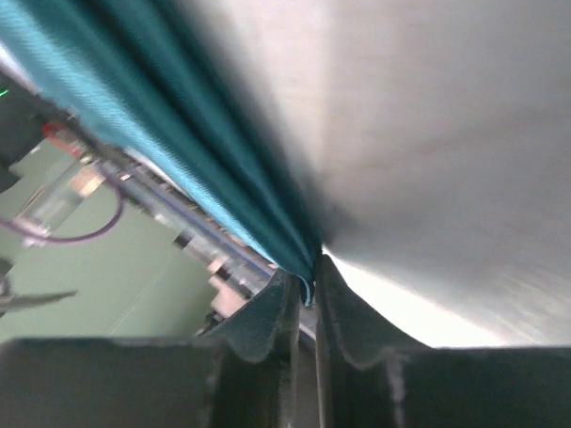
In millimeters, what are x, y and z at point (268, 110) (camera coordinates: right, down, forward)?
(-3, -21, 83)

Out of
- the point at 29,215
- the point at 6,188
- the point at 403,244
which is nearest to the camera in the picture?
the point at 403,244

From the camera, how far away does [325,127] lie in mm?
73

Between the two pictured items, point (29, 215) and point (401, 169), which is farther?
point (29, 215)

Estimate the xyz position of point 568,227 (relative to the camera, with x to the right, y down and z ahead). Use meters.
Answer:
(0.037, 0.002, 0.050)

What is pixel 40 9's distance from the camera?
3.26 inches

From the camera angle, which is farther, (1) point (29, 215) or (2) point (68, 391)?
(1) point (29, 215)

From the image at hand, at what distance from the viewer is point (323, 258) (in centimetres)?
13.4

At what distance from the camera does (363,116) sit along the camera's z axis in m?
0.061

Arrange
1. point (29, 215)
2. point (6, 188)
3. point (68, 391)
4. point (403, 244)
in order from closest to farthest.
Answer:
point (68, 391) → point (403, 244) → point (6, 188) → point (29, 215)

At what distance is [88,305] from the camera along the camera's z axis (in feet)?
4.501

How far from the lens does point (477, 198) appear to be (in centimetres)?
5.9

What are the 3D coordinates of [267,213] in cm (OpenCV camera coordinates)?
(-0.5, 0.0, 11.4)

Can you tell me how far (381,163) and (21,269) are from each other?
120.8 cm

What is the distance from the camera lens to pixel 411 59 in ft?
0.148

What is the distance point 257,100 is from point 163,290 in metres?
1.568

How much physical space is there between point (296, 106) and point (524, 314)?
0.063 m

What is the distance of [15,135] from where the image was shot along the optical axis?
43.0 cm

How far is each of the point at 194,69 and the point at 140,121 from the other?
0.059 ft

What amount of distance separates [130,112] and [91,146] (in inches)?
15.08

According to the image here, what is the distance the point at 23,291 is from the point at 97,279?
262 millimetres

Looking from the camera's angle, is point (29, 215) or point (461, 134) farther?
point (29, 215)

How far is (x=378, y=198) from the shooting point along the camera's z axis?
8.3 cm
